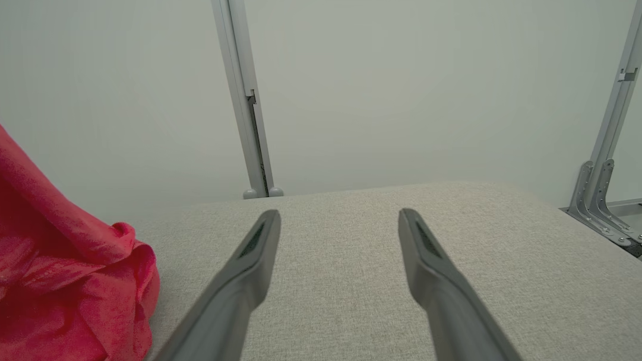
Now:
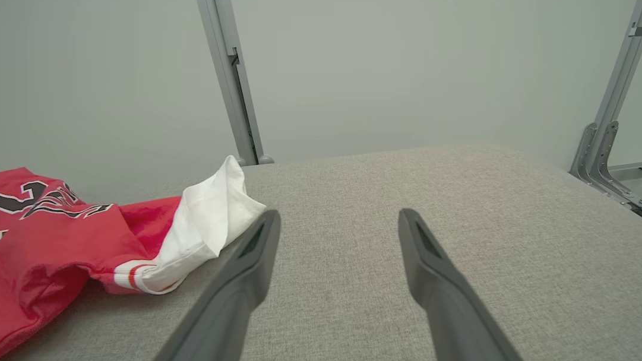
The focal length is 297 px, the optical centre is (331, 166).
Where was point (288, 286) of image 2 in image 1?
[302, 311]
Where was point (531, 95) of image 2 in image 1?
[527, 134]
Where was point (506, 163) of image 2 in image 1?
[502, 201]
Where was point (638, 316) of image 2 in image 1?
[618, 344]
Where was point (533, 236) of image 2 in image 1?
[525, 270]
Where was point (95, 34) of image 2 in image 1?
[123, 73]
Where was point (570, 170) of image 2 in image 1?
[568, 206]
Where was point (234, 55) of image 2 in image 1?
[251, 96]
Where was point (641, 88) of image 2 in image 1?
[634, 128]
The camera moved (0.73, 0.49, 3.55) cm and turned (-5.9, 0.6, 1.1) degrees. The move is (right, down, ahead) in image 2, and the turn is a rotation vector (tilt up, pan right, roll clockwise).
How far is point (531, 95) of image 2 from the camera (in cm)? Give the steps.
Same point in image 1: (527, 134)
Lens distortion: small
With the camera's turn undone = (527, 134) rotated by (5.9, -0.6, -1.1) degrees = (525, 99)
Disparity in x = 525 − 531 = -6 px, too small to triangulate
Depth by eye ≈ 78.6 cm
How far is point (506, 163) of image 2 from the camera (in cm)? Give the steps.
Same point in image 1: (502, 201)
Lens distortion: small
With the camera's turn undone = (502, 201) rotated by (5.9, -0.6, -1.1) degrees = (497, 167)
Disparity in x = 497 − 506 = -9 px, too small to triangulate
Depth by eye ≈ 40.7 cm
